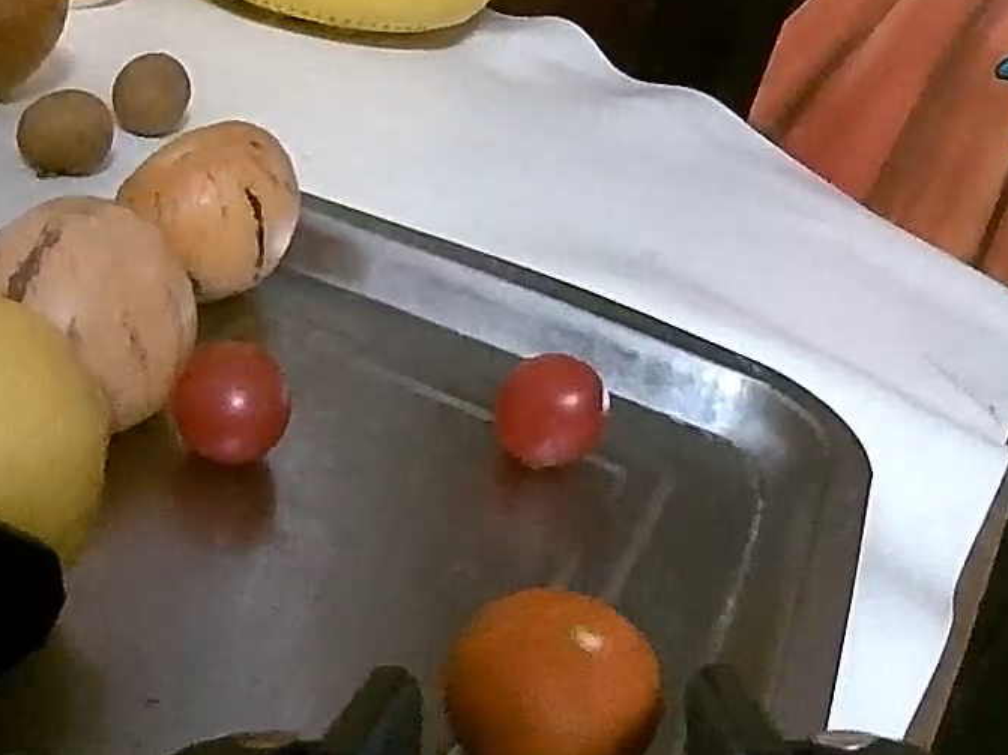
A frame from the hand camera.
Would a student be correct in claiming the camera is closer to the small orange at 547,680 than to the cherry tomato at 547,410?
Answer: yes
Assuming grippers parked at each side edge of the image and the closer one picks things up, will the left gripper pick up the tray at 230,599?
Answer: yes
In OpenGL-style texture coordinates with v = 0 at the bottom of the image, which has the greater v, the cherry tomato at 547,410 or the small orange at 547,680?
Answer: the cherry tomato
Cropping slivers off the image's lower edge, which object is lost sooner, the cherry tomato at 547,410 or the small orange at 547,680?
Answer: the small orange
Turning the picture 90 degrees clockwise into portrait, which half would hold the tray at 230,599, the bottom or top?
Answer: top
